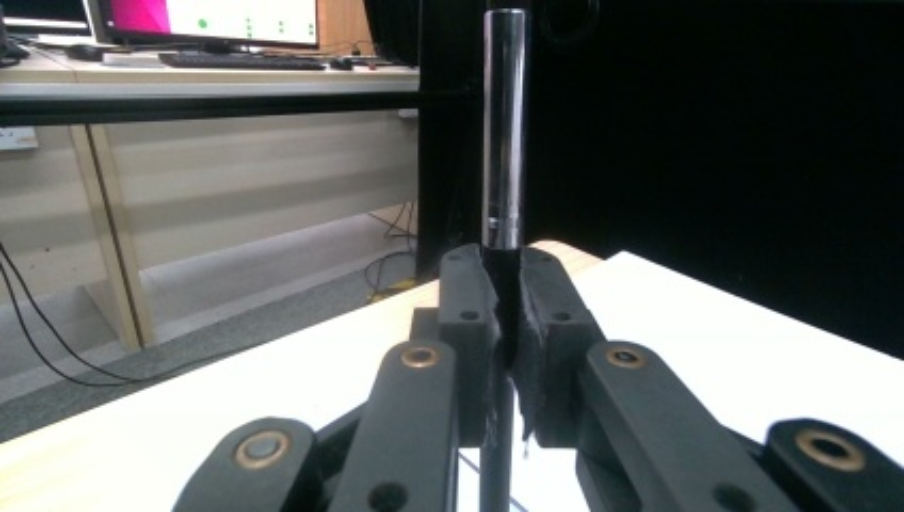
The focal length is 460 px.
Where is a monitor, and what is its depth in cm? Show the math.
Location: (220, 26)
Endpoints: (99, 25), (316, 25)
Span in the image = 316 - 99 = 217 px
Physical span ≈ 60.3 cm
Depth = focal length × physical span / span in the image = 460 × 60.3 / 217 = 127.8 cm
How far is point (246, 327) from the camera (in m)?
1.44
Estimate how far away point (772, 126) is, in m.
0.96
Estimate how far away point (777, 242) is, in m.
1.01
